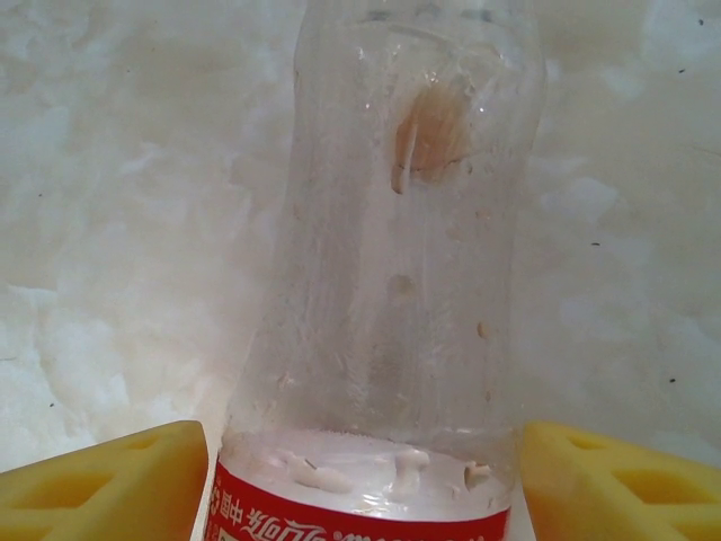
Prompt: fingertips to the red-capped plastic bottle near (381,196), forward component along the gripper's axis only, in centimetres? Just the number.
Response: 7.1

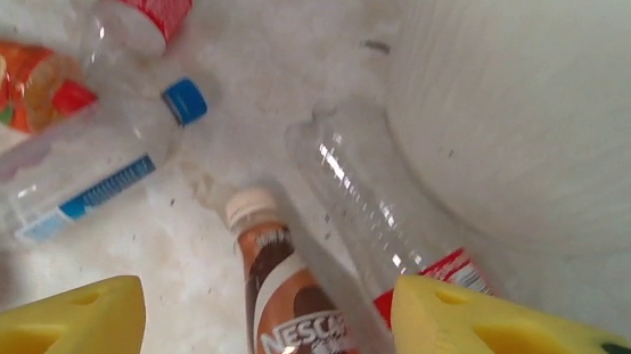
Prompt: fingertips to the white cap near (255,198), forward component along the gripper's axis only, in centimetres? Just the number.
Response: 17.0

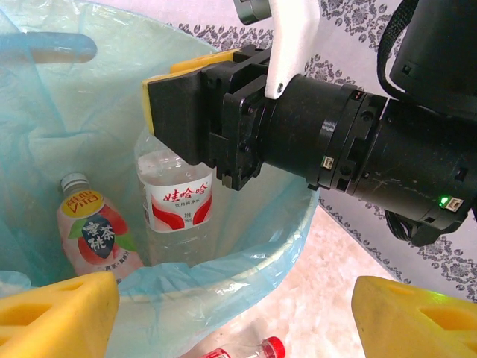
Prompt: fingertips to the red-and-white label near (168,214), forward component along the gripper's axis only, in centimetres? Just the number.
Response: 12.8

